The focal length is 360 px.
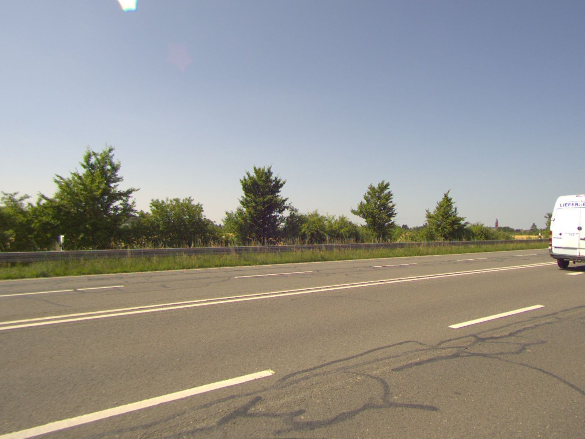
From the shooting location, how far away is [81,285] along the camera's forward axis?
8.85m

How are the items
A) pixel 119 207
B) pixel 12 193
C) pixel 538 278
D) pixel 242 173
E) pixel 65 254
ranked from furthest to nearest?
pixel 242 173 > pixel 119 207 > pixel 12 193 > pixel 65 254 > pixel 538 278

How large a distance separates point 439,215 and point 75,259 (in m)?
30.3

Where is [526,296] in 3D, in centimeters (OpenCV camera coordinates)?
(487, 154, 747)

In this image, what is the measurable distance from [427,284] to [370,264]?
5.29 metres

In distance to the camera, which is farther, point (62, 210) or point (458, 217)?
point (458, 217)

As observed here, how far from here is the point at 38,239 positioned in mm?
16037

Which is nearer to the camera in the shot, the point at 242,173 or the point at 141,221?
the point at 141,221

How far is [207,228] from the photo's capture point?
2075 centimetres

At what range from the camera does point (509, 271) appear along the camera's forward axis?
37.1 ft

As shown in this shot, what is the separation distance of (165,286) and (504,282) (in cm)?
844

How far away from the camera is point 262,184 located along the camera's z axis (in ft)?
74.4

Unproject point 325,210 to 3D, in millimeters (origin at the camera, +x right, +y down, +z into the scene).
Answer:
(2441, -666, 26766)

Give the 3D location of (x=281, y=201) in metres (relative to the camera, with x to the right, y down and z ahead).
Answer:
(-0.76, -1.19, 24.66)

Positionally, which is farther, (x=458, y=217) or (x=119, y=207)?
(x=458, y=217)

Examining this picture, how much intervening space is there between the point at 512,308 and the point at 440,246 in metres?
18.6

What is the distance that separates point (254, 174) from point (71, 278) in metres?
14.3

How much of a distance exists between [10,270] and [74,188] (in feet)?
20.3

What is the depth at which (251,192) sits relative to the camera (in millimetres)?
22748

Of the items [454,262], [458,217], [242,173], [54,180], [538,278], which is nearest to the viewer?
[538,278]

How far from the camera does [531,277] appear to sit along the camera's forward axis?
1018cm

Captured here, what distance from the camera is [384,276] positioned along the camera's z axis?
10.1 m

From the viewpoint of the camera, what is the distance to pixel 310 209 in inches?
978
